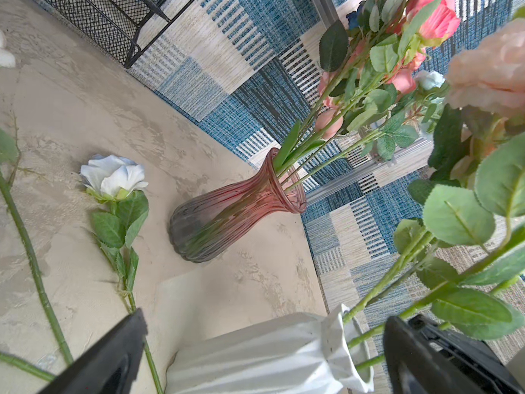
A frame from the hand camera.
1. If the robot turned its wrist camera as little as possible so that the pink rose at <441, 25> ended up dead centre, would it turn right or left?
right
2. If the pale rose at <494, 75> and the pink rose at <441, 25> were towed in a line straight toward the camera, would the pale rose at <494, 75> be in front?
yes
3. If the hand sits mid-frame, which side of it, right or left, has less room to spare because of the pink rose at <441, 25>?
right
